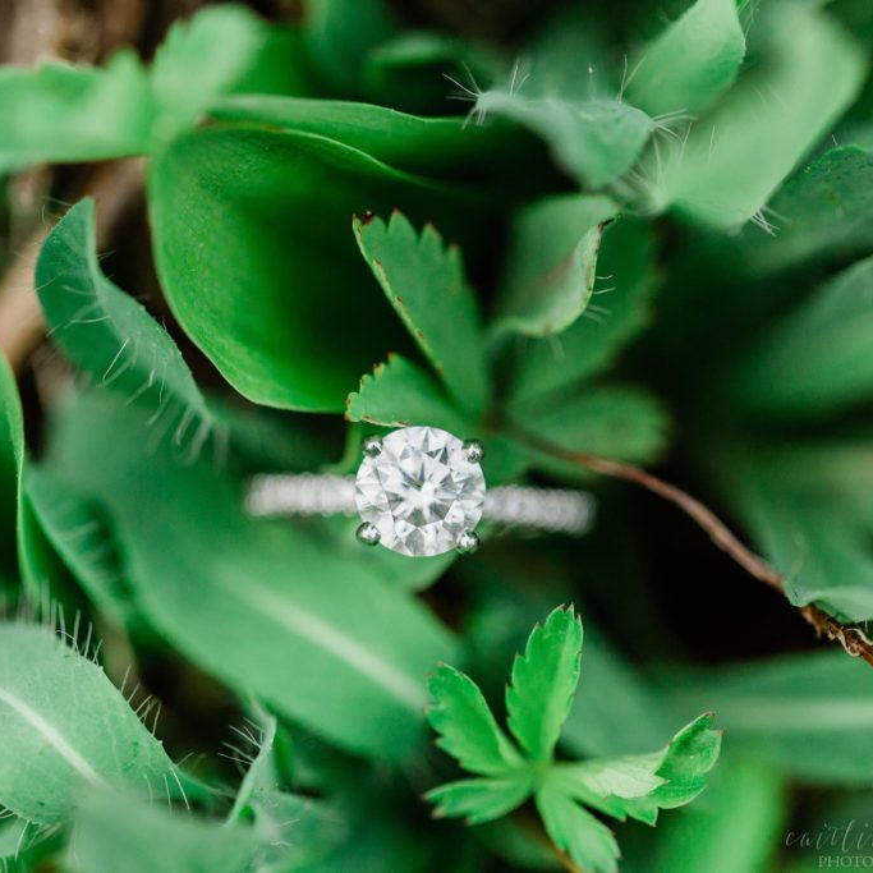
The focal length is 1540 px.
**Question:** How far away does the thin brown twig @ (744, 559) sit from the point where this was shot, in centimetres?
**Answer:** 7.9 cm.

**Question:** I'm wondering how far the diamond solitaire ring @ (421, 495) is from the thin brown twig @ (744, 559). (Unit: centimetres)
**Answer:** 1.7 cm.

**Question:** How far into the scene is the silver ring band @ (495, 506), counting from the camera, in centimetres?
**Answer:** 9.1 cm.

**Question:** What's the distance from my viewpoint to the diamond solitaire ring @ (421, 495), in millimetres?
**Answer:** 81 mm.

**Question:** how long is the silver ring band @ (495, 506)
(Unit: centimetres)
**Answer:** 2.1 cm.

